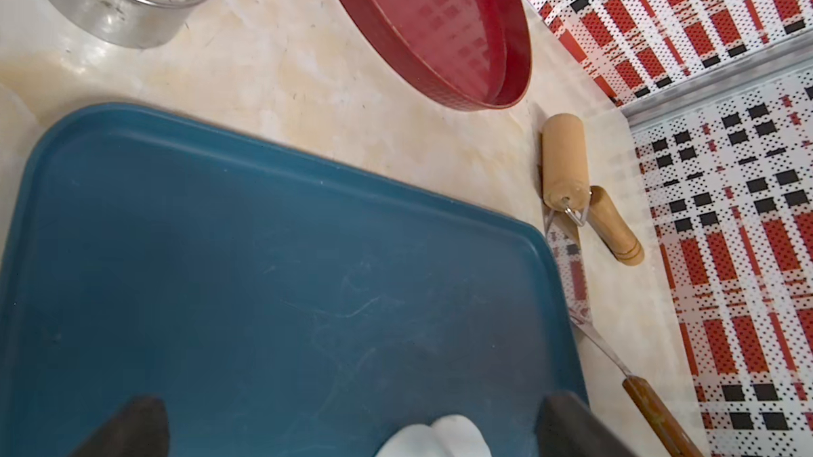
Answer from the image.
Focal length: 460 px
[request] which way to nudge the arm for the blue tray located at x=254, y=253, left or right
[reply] Going by the photo, left.
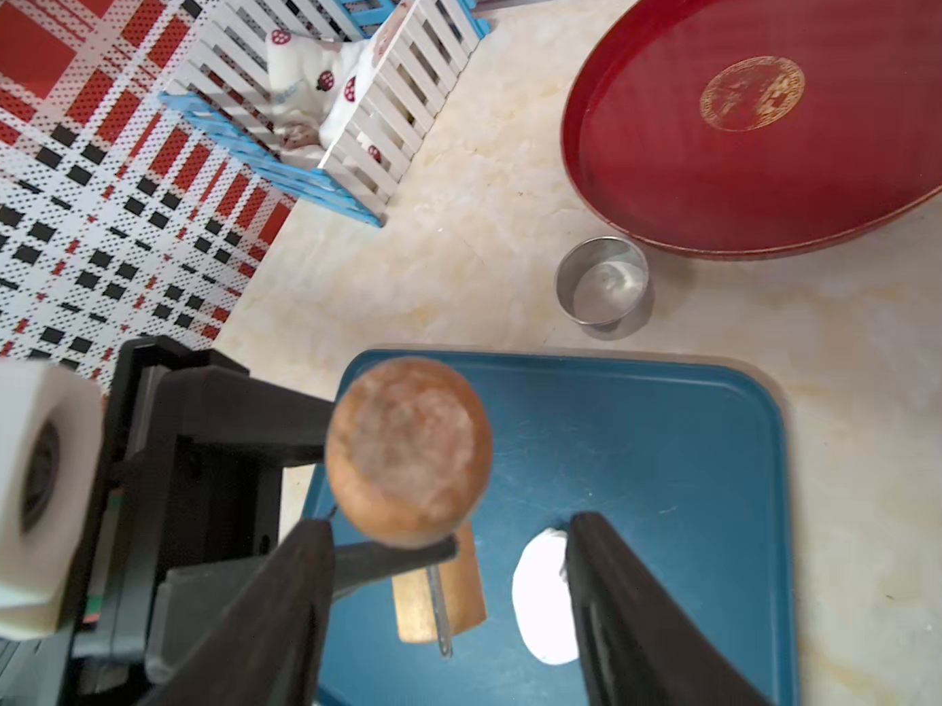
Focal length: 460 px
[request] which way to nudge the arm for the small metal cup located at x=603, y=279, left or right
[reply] Going by the photo, right.
